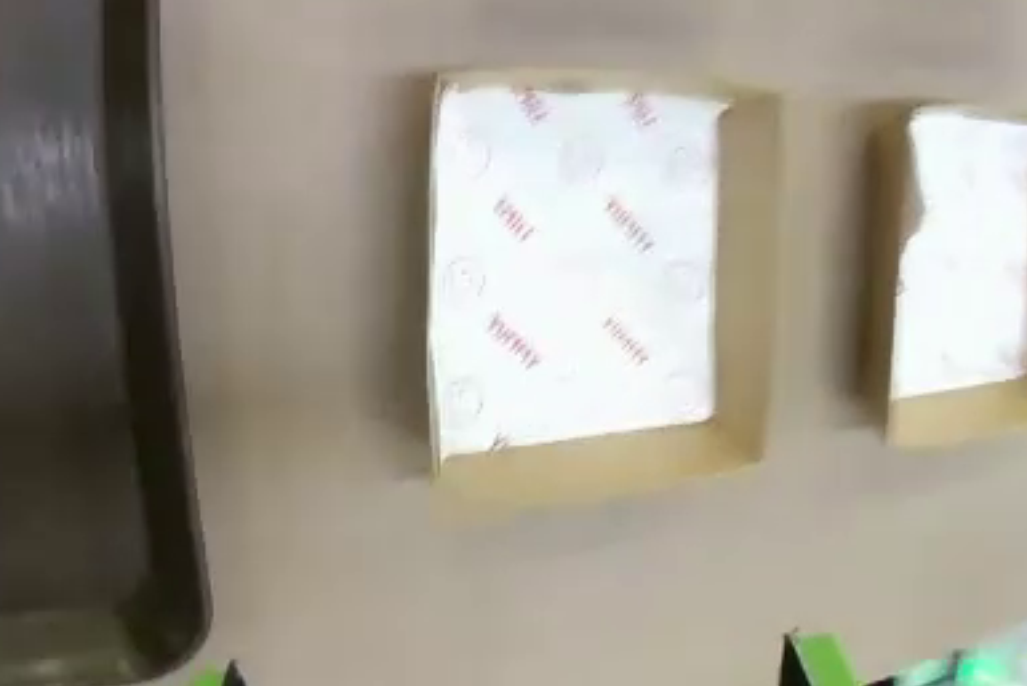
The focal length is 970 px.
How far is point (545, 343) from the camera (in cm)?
34.9
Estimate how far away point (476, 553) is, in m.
0.359
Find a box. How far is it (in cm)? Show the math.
Position in the image: (606, 260)
Edges: (599, 497), (609, 76)
Size in pixels = sqrt((609 - 599)**2 + (497 - 76)**2) = 421 px
Actual size ~ 15.2 cm
Depth = focal length * actual size / size in pixels = 970 * 15.2 / 421 = 35.0 cm
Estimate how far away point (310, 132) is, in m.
0.303
